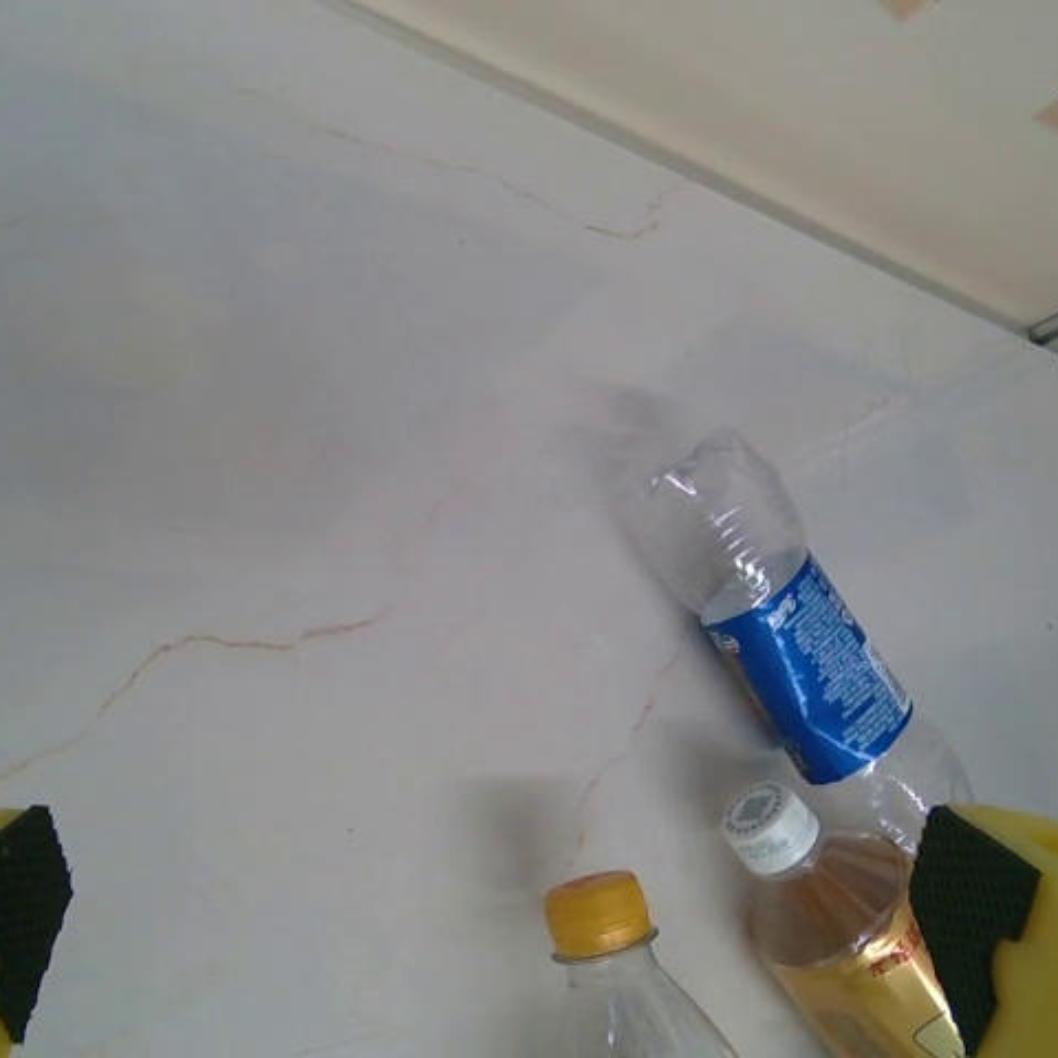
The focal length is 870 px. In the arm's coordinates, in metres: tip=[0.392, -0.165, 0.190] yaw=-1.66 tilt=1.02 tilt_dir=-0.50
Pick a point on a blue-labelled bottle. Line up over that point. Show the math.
Blue-labelled bottle: pixel (799, 664)
Spot straight below the gripper: (125, 904)
Error right in the image ≈ 0.219 m
Error up in the image ≈ 0.085 m
Image right, in the arm's axes = (cos(yaw), sin(yaw)) = (cos(-1.66), sin(-1.66)) = (-0.089, -0.996)
Image up, in the arm's axes = (-sin(yaw), cos(yaw)) = (0.996, -0.089)
Move = error right × image right + error up × image up = 0.219 × (-0.089, -0.996) + 0.085 × (0.996, -0.089) = (0.065, -0.226) m
Goal = tip + move = (0.392, -0.165) + (0.065, -0.226) = (0.457, -0.391) m
Distance to move = √(0.065² + (-0.226)²) = 0.235 m
Lined up before moving (within 0.02 m)? 0.235 ≥ 0.02, so no
